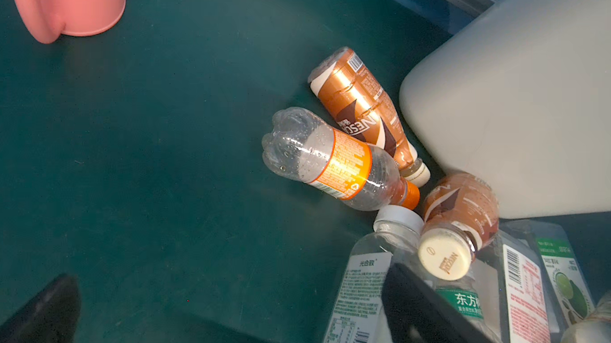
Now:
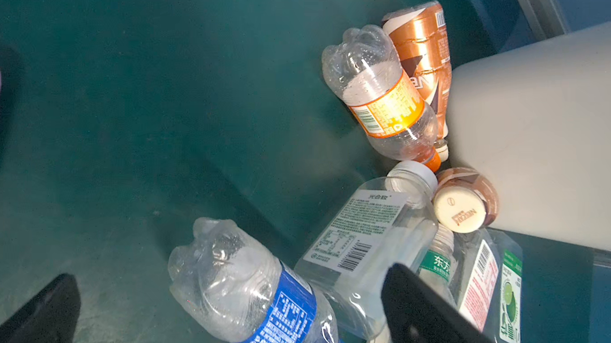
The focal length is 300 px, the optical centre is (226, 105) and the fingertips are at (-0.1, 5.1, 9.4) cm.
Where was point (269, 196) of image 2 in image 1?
[261, 311]
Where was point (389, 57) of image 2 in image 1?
[315, 130]
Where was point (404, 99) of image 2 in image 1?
[347, 160]
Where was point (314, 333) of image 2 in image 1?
out of view
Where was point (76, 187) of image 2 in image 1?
out of view
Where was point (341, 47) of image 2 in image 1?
[272, 137]
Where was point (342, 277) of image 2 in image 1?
out of view
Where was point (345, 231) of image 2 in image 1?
[346, 317]
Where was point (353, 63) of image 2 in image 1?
[286, 151]
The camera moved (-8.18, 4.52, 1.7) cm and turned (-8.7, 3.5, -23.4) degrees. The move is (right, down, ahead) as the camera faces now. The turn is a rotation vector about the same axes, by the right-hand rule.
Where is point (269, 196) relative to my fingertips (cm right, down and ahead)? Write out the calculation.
Same point in image 1: (261, 311)
Lens distortion: small
Corrected for the turn = (261, 311) rotated by (8.7, -3.5, 23.4) degrees = (172, 245)
Parallax in x = 172 - 269 = -97 px
Pixels from centre = 172 - 226 = -54 px
Depth = (focal length · move right - pixels from centre · move ahead) / parallax = (300 · (-8.18) - (-54) · 1.7) / (-97) = (-2454 - (-91.8)) / (-97) = -2362.2 / (-97) = 24.4 cm
Right of the camera ≈ 3.5 cm
Down from the camera ≈ 6.8 cm
Offset = (right, down, depth) - fingertips = (3.5, 6.8, 24.4) - (-0.1, 5.1, 9.4) = (3.6, 1.7, 15.0) cm
Would the fingertips close on that exact spot? no
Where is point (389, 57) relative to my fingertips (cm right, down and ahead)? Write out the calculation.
Same point in image 1: (315, 130)
Lens distortion: small
Corrected for the turn = (315, 130) rotated by (8.7, -3.5, 23.4) degrees = (287, 114)
Parallax in x = 287 - 389 = -102 px
Pixels from centre = 287 - 226 = 61 px
Depth = (focal length · move right - pixels from centre · move ahead) / parallax = (300 · (-8.18) - 61 · 1.7) / (-102) = (-2454 - 103.7) / (-102) = -2557.7 / (-102) = 25.1 cm
Right of the camera ≈ 13.7 cm
Down from the camera ≈ -3.7 cm
Offset = (right, down, depth) - fingertips = (13.7, -3.7, 25.1) - (-0.1, 5.1, 9.4) = (13.8, -8.8, 15.7) cm
Would the fingertips close on that exact spot? no
